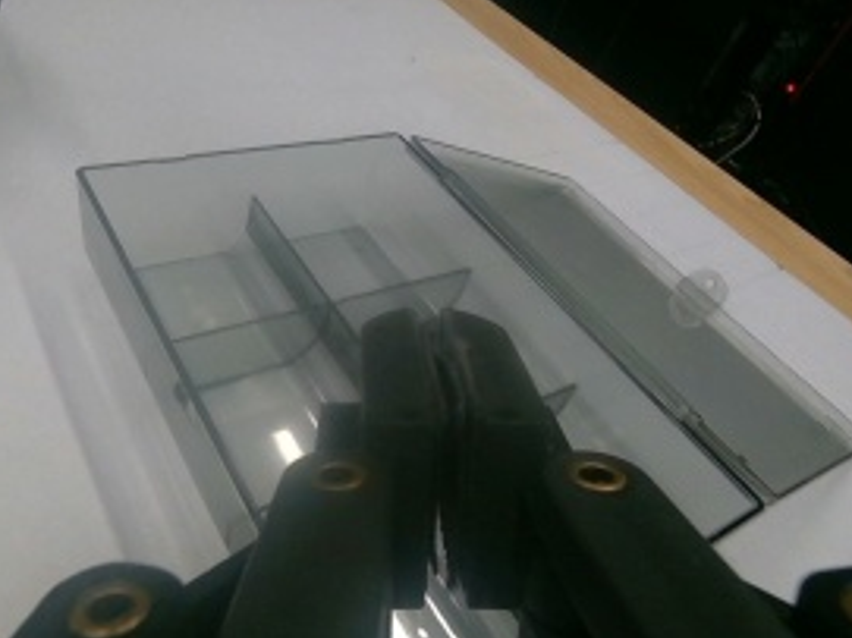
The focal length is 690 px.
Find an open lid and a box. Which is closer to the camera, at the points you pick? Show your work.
Open lid: pixel (633, 328), depth ≈ 28.7 cm
Box: pixel (337, 334), depth ≈ 22.6 cm
Compare the depths: 22.6 < 28.7
Answer: box
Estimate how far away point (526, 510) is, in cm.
7.6
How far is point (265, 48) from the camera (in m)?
0.393
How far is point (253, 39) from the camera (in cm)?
39.9
